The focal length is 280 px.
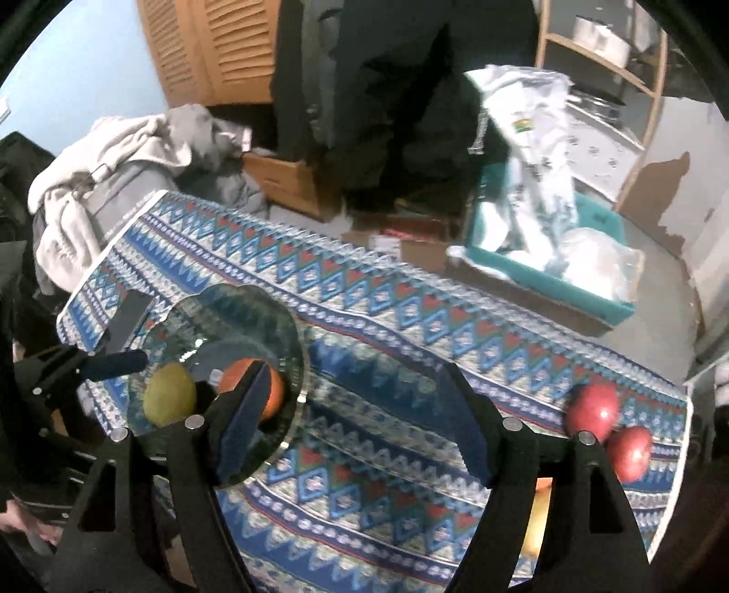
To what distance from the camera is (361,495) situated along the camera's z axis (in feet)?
0.699

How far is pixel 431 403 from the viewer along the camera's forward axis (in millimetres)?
265

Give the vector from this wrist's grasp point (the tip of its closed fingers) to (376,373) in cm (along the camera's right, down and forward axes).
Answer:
(2.3, 4.2, 14.4)

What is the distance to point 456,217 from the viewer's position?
69.4cm

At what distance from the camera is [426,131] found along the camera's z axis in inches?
18.35

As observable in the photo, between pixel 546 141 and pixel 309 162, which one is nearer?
pixel 546 141

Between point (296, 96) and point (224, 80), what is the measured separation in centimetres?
36.5

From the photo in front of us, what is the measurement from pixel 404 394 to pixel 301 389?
0.348 ft

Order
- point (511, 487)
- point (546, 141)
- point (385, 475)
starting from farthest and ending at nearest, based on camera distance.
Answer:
point (546, 141) → point (385, 475) → point (511, 487)

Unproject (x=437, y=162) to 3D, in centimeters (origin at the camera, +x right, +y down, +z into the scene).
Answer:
(16.5, -26.0, 49.0)

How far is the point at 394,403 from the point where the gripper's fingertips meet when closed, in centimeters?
15.7

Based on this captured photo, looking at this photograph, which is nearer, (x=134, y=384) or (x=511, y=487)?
(x=511, y=487)

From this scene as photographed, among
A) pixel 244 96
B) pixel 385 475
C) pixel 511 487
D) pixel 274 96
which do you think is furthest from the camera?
pixel 244 96

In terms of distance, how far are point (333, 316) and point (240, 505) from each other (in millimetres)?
237

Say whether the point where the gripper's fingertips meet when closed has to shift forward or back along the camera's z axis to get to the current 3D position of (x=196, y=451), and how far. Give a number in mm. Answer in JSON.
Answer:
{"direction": "back", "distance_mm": 71}

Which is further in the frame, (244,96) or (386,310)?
(244,96)

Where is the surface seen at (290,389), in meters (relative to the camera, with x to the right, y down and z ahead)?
(-0.058, 0.087, 0.245)

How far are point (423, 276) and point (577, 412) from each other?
0.243 meters

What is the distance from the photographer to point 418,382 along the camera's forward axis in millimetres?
274

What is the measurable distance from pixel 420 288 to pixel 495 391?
0.481ft

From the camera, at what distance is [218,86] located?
60.9 cm

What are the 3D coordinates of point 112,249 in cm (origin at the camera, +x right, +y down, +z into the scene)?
(-49.6, -9.4, 41.7)

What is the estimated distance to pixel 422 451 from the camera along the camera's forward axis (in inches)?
9.40

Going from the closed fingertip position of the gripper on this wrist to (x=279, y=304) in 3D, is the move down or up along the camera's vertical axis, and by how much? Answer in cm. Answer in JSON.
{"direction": "up", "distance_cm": 2.7}

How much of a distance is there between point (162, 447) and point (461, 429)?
0.091 meters

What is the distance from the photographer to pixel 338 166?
499mm

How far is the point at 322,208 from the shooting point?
85.6 centimetres
